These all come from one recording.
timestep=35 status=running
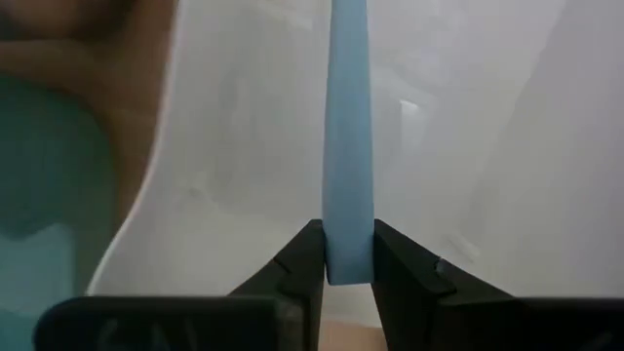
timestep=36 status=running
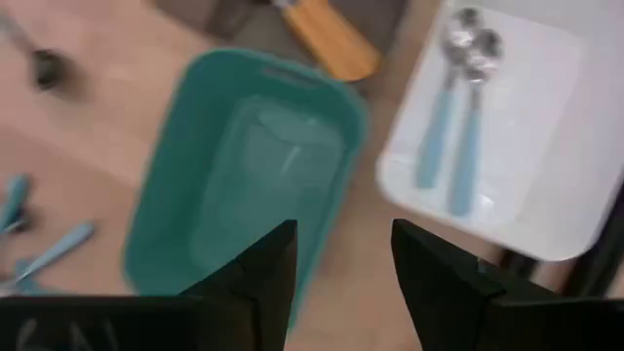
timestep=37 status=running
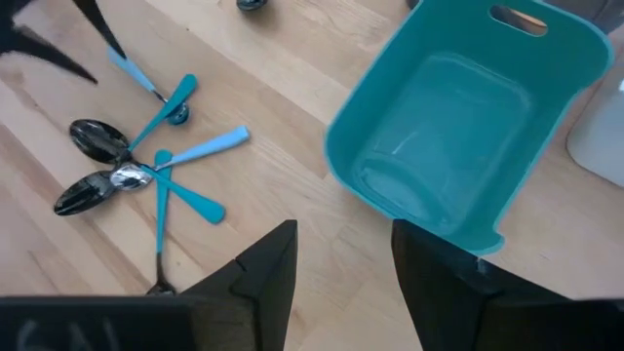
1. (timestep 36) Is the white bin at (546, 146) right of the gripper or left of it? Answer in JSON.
{"estimate": "right"}
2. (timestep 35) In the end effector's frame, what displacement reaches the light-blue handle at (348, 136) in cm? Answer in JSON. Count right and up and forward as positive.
{"right_cm": 0.0, "up_cm": 3.4, "forward_cm": -0.1}
